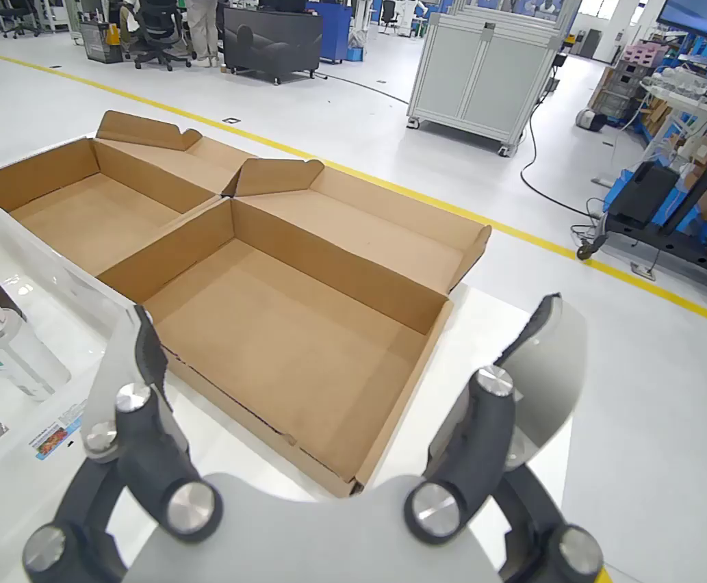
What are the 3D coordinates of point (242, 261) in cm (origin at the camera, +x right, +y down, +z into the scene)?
(-15.8, -4.2, 44.5)

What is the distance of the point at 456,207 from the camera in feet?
5.879

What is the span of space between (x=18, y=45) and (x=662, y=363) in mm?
6488

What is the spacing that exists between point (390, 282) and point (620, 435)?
105.4cm

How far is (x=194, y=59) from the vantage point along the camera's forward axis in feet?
10.790

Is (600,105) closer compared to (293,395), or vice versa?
(293,395)

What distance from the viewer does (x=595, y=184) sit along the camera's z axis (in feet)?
7.446

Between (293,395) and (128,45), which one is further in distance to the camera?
(128,45)

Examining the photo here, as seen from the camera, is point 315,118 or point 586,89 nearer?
point 315,118

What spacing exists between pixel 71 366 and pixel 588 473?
1.170 metres

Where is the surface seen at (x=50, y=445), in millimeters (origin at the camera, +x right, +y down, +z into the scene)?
(-229, 118, 221)

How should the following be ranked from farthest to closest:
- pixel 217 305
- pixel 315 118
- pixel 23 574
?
pixel 315 118
pixel 217 305
pixel 23 574

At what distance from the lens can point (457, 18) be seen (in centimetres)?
197.7

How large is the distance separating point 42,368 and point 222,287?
0.196 metres

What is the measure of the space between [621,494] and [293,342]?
1042 millimetres

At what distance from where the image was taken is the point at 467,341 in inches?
16.45

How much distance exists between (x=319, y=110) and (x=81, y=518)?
3015mm

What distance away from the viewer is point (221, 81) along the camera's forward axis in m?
2.936

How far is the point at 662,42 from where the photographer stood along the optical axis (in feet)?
10.579

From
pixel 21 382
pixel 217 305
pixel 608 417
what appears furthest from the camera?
pixel 608 417

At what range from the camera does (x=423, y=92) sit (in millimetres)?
2333

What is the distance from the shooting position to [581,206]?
1.999 meters

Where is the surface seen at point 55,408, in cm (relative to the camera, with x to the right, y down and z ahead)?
(-21.6, 8.5, 21.3)
